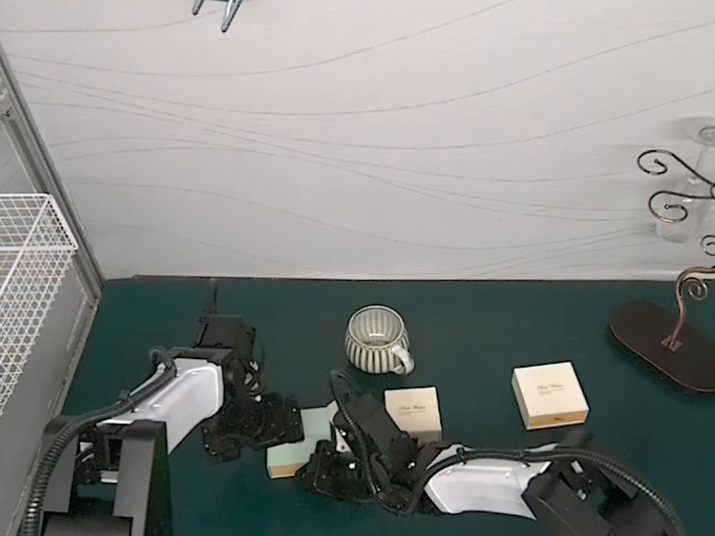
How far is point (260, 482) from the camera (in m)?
0.984
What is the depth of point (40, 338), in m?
0.739
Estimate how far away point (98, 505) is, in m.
0.537
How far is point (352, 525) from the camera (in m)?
0.934
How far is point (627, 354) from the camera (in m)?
1.147
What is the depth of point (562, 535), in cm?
58.3
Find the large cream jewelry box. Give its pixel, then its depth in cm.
(548, 396), 104.8 cm
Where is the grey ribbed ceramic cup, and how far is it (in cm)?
(383, 346), 105.5 cm
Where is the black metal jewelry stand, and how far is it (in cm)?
(654, 335), 113.6 cm
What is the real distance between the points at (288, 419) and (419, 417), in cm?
19.3
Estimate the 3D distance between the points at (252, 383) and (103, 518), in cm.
36.8
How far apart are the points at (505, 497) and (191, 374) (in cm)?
33.0
